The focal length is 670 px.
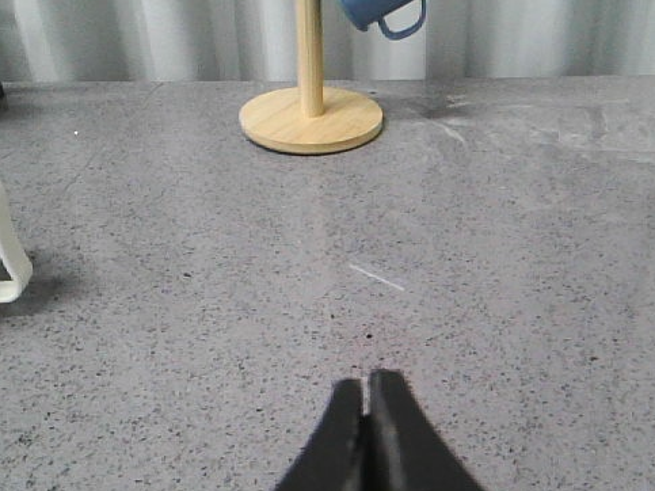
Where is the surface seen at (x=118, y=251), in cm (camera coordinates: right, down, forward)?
(-13.3, 0.4, 43.7)

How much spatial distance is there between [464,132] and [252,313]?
0.961ft

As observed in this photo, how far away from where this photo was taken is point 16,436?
310mm

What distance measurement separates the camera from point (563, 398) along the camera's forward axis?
1.019ft

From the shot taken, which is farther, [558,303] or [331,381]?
[558,303]

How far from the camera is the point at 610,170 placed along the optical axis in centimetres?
50.5

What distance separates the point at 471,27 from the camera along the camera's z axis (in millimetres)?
694

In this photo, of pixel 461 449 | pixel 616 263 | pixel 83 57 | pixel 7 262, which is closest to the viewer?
pixel 461 449

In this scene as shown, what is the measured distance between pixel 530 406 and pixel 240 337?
0.500ft

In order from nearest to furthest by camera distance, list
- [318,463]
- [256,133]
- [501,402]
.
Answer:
[318,463] < [501,402] < [256,133]

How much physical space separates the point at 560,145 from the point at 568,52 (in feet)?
0.679

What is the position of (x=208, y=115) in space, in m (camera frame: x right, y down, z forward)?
(-0.111, -0.121, 0.633)

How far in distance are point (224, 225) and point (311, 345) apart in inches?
5.55

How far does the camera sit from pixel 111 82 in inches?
28.37

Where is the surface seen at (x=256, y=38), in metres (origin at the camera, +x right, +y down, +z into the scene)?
(-0.074, -0.218, 0.710)

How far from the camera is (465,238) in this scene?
43.3cm

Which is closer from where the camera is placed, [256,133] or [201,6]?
[256,133]

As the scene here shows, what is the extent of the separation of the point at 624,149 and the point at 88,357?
42.9cm

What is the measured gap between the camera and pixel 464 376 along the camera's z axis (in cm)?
32.6

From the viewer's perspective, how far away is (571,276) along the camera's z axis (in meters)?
0.391

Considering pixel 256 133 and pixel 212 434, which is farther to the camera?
pixel 256 133

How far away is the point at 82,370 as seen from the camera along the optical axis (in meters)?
0.344

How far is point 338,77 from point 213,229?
33.3 cm
